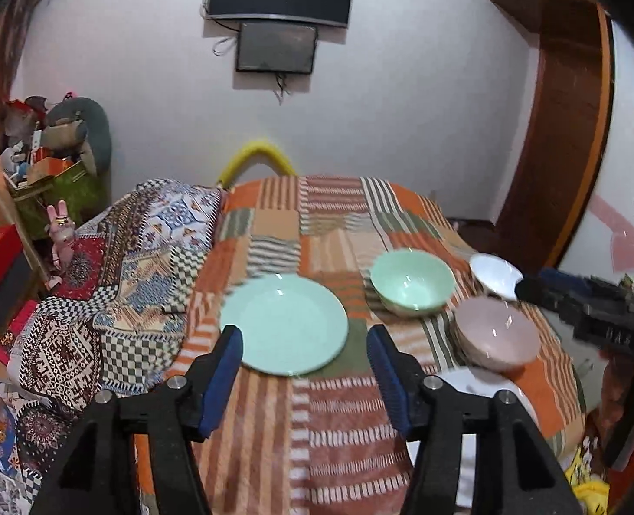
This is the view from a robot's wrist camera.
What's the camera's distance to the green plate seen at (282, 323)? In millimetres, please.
Roughly 388 millimetres.
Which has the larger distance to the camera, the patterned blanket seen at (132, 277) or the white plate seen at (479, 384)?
The patterned blanket sits farther back.
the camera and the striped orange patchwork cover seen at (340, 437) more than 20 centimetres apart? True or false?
true
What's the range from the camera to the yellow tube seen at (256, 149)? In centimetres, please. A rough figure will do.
136 centimetres from the camera.
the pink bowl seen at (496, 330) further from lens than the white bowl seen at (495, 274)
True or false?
false
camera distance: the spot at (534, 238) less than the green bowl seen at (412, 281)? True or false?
false
